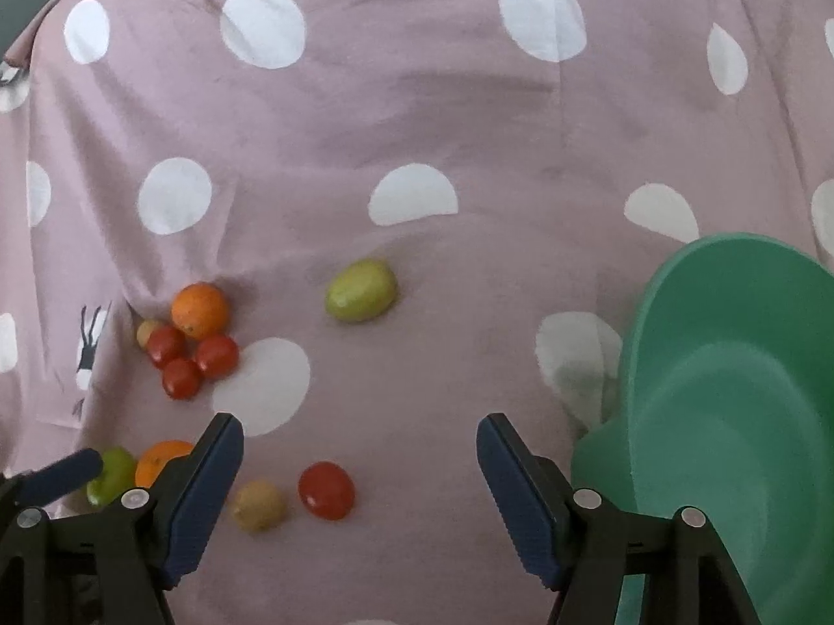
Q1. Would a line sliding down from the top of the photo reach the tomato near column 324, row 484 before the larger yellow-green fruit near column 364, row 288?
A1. No

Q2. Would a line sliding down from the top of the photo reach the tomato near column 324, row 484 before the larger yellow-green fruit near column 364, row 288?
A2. No

